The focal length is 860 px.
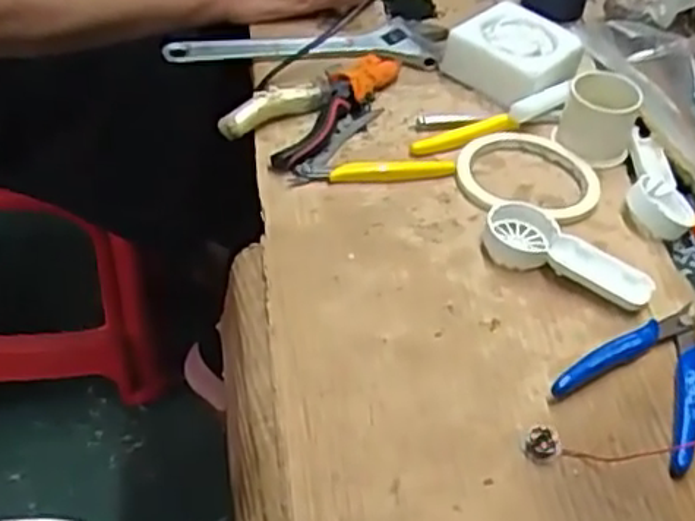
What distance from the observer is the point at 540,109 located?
657 millimetres

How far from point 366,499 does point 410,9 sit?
486 millimetres

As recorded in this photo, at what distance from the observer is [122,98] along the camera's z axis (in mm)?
758

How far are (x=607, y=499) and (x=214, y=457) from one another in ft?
2.77

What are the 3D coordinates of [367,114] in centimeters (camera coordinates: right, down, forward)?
(1.6, -11.1, 65.3)

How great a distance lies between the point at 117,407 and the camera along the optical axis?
1252 millimetres

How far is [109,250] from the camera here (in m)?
0.99

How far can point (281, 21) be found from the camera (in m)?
0.73

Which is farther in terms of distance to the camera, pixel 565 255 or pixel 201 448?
pixel 201 448

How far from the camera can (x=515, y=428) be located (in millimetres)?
474

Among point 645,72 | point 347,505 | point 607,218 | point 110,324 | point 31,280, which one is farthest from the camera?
point 31,280

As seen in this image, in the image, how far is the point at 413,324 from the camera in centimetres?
52.0

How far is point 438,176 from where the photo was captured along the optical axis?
615mm

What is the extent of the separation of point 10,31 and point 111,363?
1.945 ft

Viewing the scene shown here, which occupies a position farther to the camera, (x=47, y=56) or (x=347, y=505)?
(x=47, y=56)

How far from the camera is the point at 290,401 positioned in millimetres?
471

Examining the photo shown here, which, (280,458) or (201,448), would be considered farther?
(201,448)

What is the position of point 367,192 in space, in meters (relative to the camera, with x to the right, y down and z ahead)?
(0.014, -0.047, 0.596)

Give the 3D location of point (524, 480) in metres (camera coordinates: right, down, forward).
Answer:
(0.094, 0.117, 0.457)

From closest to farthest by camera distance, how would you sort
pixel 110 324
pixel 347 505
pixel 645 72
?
pixel 347 505 < pixel 645 72 < pixel 110 324

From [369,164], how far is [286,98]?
0.269 ft

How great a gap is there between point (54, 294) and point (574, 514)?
3.490 ft

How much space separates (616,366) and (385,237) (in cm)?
16.7
